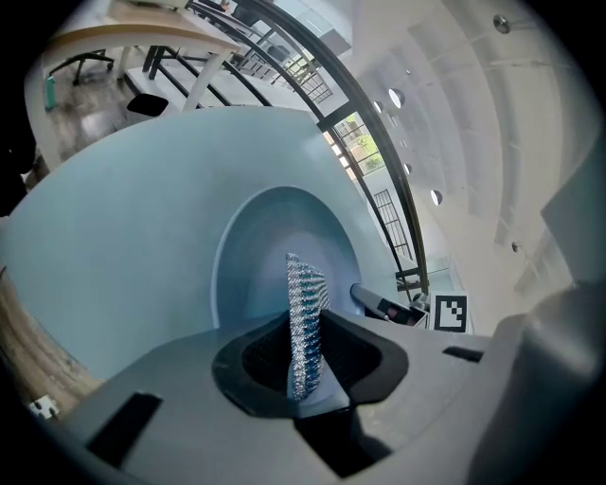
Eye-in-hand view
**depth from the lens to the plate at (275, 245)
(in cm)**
About 15 centimeters

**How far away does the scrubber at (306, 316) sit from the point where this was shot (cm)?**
About 9 centimeters

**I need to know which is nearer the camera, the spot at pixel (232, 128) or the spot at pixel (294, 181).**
The spot at pixel (232, 128)

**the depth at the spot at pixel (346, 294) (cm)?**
About 24 centimeters

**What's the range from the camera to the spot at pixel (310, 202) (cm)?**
About 19 centimeters

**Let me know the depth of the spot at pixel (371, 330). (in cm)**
About 6 centimeters

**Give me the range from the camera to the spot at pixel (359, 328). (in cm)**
About 7 centimeters

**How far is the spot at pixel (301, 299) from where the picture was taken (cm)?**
About 9 centimeters

